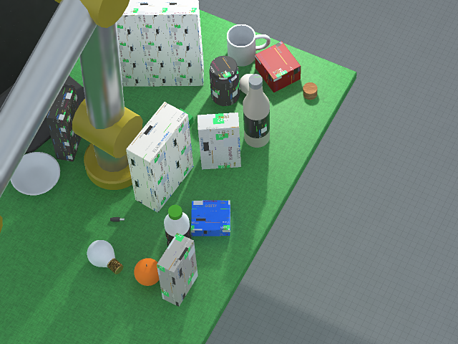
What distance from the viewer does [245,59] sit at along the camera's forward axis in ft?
10.41

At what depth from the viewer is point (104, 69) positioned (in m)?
2.70

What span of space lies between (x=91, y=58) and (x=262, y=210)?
0.57 metres

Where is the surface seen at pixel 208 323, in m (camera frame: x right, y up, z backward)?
(-0.044, -0.325, -2.849)

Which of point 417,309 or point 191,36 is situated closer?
point 191,36

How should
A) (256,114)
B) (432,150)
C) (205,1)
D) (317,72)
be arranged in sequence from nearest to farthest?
(256,114), (317,72), (432,150), (205,1)

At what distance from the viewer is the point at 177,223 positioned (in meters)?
2.82

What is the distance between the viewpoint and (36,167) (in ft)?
10.04

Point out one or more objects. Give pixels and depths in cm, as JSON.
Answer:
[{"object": "box", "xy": [219, 140], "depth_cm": 294.7}, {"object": "bowl", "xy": [36, 173], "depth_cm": 305.3}]

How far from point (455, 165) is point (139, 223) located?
1.44 m

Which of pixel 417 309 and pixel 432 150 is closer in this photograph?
pixel 417 309

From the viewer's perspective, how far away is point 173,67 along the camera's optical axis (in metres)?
3.11

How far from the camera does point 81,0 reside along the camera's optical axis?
251.2 cm

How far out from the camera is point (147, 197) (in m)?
2.96

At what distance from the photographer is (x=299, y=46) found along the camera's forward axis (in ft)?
14.29

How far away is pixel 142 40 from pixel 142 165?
0.34 m

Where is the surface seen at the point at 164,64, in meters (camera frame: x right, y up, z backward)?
(-0.151, 0.250, -3.097)

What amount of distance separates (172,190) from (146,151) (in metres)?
0.21
